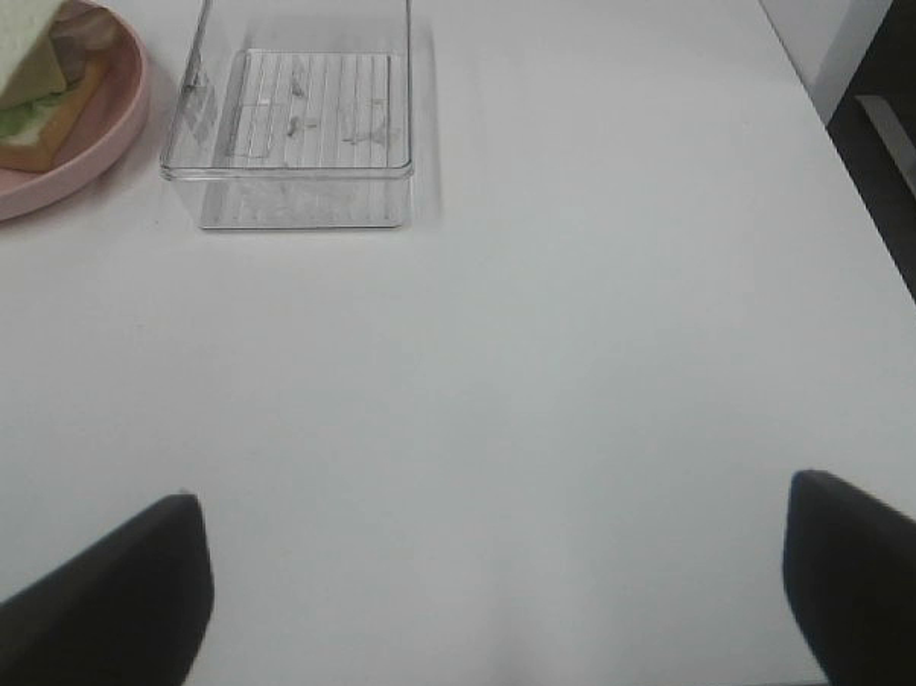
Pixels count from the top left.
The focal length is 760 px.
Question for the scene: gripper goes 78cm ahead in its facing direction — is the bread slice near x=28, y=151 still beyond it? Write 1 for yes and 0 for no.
0
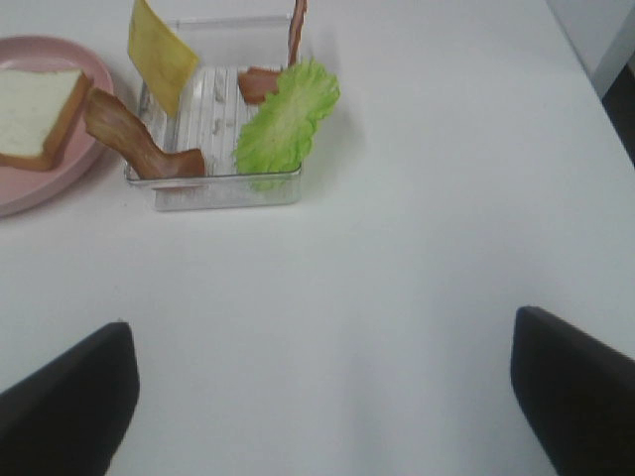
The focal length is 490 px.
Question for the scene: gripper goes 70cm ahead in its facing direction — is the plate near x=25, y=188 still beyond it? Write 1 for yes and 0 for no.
0
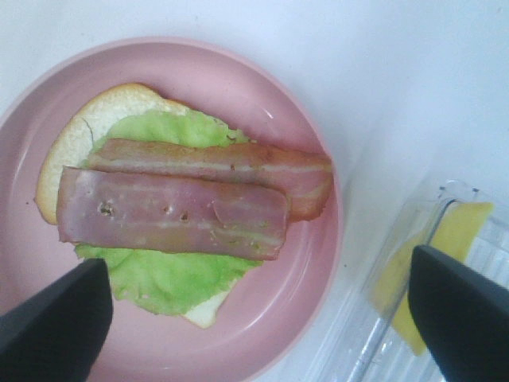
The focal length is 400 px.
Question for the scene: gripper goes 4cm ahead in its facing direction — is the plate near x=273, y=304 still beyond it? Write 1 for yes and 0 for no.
1
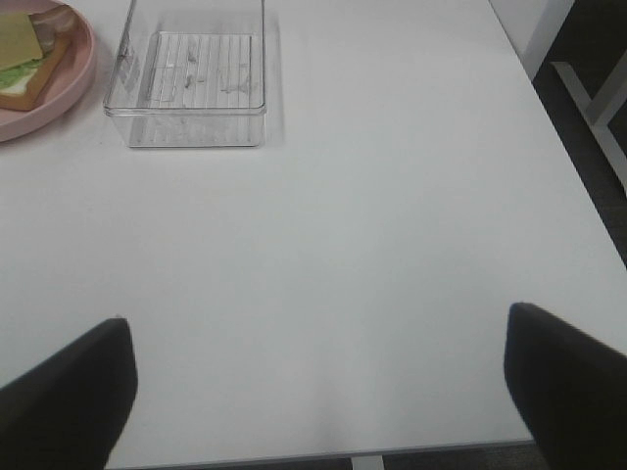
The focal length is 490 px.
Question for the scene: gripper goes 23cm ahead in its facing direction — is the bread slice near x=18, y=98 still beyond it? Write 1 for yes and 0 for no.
1
